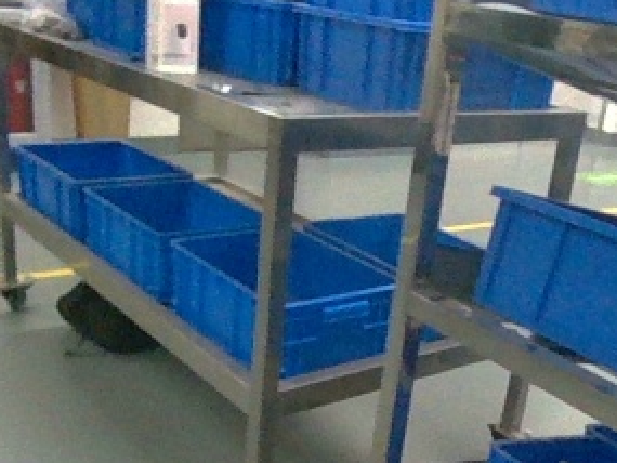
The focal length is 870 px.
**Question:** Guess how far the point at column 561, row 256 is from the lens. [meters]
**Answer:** 1.16m

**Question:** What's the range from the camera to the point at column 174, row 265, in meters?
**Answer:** 1.89m

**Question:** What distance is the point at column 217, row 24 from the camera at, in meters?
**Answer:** 2.01m

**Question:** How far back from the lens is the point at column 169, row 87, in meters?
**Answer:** 1.77m

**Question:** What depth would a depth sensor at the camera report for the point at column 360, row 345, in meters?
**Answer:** 1.74m

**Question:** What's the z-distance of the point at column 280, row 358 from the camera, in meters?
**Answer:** 1.57m

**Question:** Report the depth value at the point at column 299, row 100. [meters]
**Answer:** 1.68m

